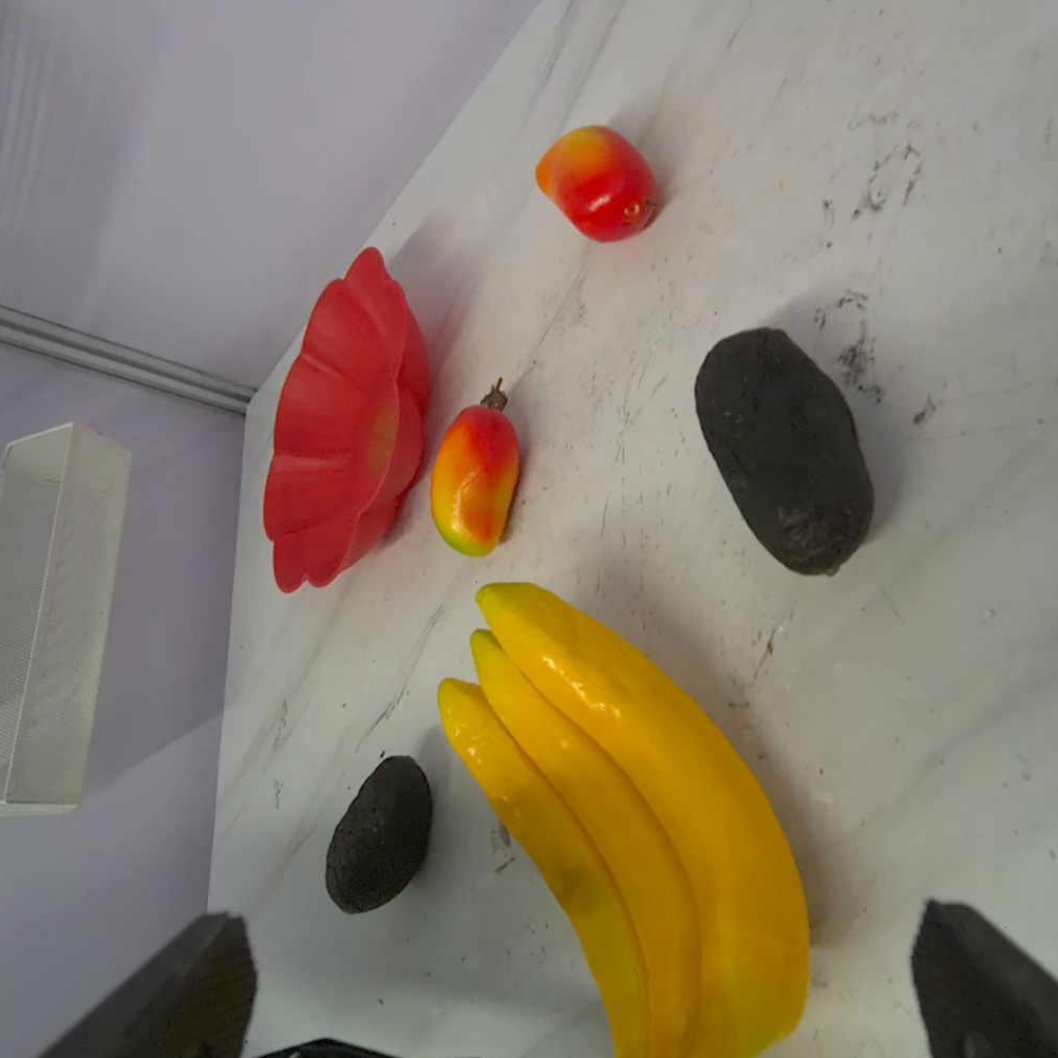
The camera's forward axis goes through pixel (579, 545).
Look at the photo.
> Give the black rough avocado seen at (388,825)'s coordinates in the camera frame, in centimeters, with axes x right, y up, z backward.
(-10.7, -15.5, -40.8)
